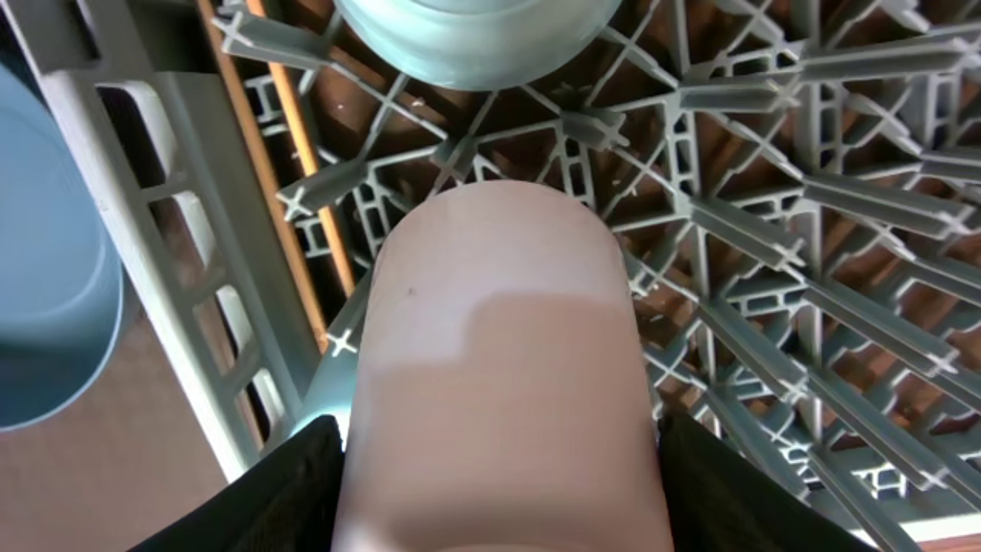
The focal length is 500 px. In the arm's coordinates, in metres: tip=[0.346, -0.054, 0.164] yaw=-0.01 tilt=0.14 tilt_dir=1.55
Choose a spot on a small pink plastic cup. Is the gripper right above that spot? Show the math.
Small pink plastic cup: at (491, 324)
Spot straight below the gripper: (487, 250)
Gap right in the image ≈ 0.001 m
Gap up in the image ≈ 0.028 m (measured parallel to the ground, though from here the point appears below the landing spot)
Image right, in the arm's axes = (cos(yaw), sin(yaw)) = (cos(-0.01), sin(-0.01)) = (1.000, -0.010)
Image up, in the arm's axes = (-sin(yaw), cos(yaw)) = (0.010, 1.000)
Move = gap right × image right + gap up × image up = 0.001 × (1.000, -0.010) + 0.028 × (0.010, 1.000) = (0.001, 0.028) m
New position = tip + move = (0.346, -0.054) + (0.001, 0.028) = (0.347, -0.026) m
Length of the move = √(0.001² + 0.028²) = 0.028 m
Lined up (within 0.02 m)? 0.028 ≥ 0.02, so no
